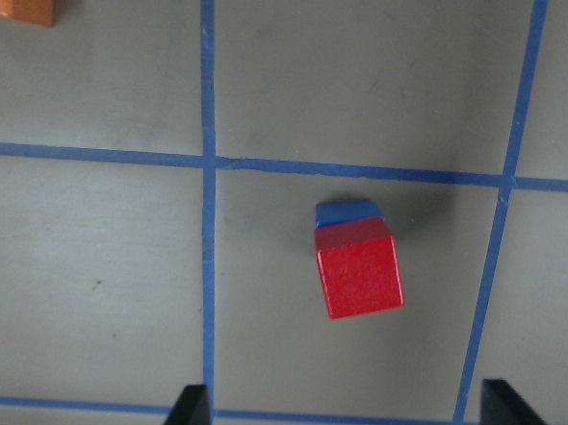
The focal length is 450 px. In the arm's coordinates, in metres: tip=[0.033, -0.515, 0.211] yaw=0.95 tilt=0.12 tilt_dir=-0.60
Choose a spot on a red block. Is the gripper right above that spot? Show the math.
Red block: at (355, 250)
Where the gripper would land: (327, 277)
Offset right in the image ≈ 0.018 m
Offset up in the image ≈ 0.016 m
Image right, in the arm's axes = (cos(yaw), sin(yaw)) = (cos(0.95), sin(0.95)) = (0.582, 0.813)
Image up, in the arm's axes = (-sin(yaw), cos(yaw)) = (-0.813, 0.582)
Move = offset right × image right + offset up × image up = 0.018 × (0.582, 0.813) + 0.016 × (-0.813, 0.582) = (-0.003, 0.024) m
Goal = tip + move = (0.033, -0.515) + (-0.003, 0.024) = (0.030, -0.491) m
Length of the move = √((-0.003)² + 0.024²) = 0.024 m
Lined up (within 0.02 m)? 0.024 ≥ 0.02, so no
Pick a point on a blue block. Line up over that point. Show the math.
Blue block: at (338, 212)
Where the gripper would land: (327, 277)
Offset right in the image ≈ 0.011 m
Offset up in the image ≈ 0.029 m
Image right, in the arm's axes = (cos(yaw), sin(yaw)) = (cos(0.95), sin(0.95)) = (0.582, 0.813)
Image up, in the arm's axes = (-sin(yaw), cos(yaw)) = (-0.813, 0.582)
Move = offset right × image right + offset up × image up = 0.011 × (0.582, 0.813) + 0.029 × (-0.813, 0.582) = (-0.017, 0.026) m
Goal = tip + move = (0.033, -0.515) + (-0.017, 0.026) = (0.016, -0.489) m
Length of the move = √((-0.017)² + 0.026²) = 0.031 m
Lined up already (within 0.02 m)? 0.031 ≥ 0.02, so no
